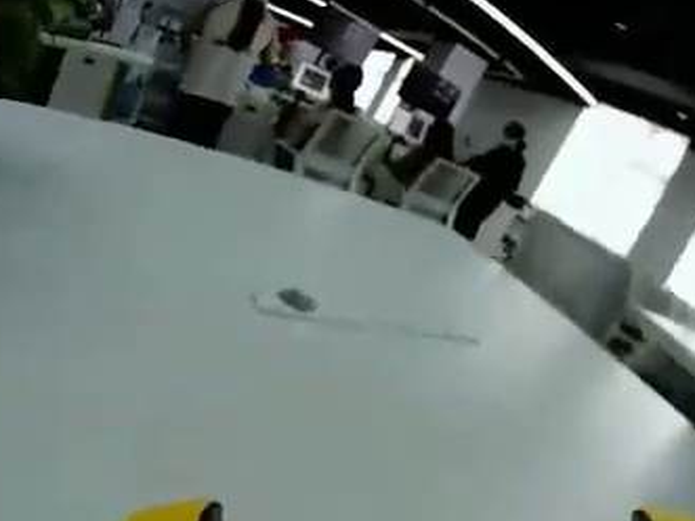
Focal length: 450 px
The surface at x=410, y=209 or the surface at x=651, y=116, farther from camera?
1. the surface at x=651, y=116
2. the surface at x=410, y=209
-> 1
How far are the surface at x=410, y=209 and the surface at x=334, y=152 from each other?
1. 0.74 m
2. 1.35 m
3. 2.45 m
4. 4.44 m
-> 1
How distant is the surface at x=605, y=276 from the surface at x=418, y=106?
1. 2.54 m
2. 1.44 m
3. 7.85 m
4. 4.47 m
-> 1
Identify whichever of the surface at x=605, y=276 and the surface at x=649, y=87 lies farther from the camera.
1. the surface at x=649, y=87
2. the surface at x=605, y=276
-> 1
Compared with the surface at x=530, y=473, is the surface at x=418, y=106 farther from the camera?
1. Yes
2. No
-> 1
